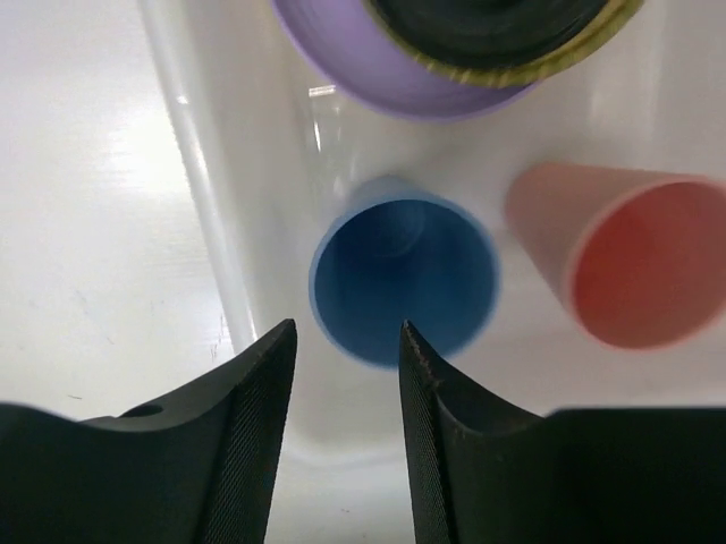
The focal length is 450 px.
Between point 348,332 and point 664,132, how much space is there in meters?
0.268

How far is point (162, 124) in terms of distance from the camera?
0.302 meters

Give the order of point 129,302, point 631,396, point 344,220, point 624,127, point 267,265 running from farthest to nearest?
1. point 631,396
2. point 129,302
3. point 624,127
4. point 267,265
5. point 344,220

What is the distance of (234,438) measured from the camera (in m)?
0.079

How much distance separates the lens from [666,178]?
19.0cm

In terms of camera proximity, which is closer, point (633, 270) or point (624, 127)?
point (633, 270)

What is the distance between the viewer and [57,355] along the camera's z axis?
1.205 feet

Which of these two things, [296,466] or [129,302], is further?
[296,466]

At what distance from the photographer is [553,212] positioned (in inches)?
9.21

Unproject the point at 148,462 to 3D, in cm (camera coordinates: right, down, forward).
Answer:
(-2.5, 2.2, 5.1)

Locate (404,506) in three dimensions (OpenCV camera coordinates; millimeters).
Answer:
(40, 224, 432)

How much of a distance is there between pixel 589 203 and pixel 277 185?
16.2 cm

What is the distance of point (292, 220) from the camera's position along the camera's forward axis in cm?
28.9

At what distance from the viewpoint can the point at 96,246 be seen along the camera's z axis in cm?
33.4

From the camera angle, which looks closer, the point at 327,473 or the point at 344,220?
the point at 344,220

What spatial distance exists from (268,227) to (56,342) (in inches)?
10.10

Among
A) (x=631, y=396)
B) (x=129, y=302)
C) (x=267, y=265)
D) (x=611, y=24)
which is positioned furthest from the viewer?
(x=631, y=396)

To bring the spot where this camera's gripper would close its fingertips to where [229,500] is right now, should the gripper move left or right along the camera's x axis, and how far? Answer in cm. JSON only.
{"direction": "left", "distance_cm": 1.7}

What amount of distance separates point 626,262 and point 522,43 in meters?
0.136

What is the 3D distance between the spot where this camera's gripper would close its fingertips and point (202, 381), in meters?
0.064

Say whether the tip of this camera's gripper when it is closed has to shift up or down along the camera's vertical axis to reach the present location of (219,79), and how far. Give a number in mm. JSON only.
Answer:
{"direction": "up", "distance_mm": 101}

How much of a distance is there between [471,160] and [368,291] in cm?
12.2

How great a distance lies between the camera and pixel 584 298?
0.243 metres

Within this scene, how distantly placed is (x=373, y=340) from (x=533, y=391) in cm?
22.5

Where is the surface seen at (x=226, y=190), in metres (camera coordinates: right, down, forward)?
(-0.060, -0.038, 0.197)

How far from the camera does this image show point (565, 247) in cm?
20.6

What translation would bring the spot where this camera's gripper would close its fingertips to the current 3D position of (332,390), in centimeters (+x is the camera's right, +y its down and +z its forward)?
(-2.0, 8.2, 23.4)
